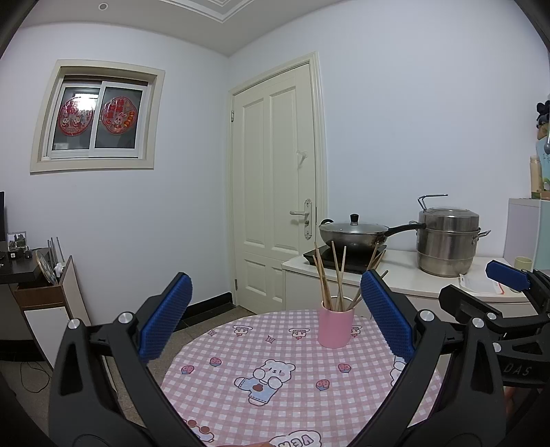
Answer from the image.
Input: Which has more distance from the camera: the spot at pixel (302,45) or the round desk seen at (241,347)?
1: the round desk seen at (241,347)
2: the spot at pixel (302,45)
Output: 2: the spot at pixel (302,45)
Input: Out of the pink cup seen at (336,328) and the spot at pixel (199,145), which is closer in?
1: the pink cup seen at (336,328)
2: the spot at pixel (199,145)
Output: 1: the pink cup seen at (336,328)
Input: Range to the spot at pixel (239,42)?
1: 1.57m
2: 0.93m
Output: 1: 1.57m
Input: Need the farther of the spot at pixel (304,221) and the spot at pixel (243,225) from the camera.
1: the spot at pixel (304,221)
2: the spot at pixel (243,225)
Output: 2: the spot at pixel (243,225)
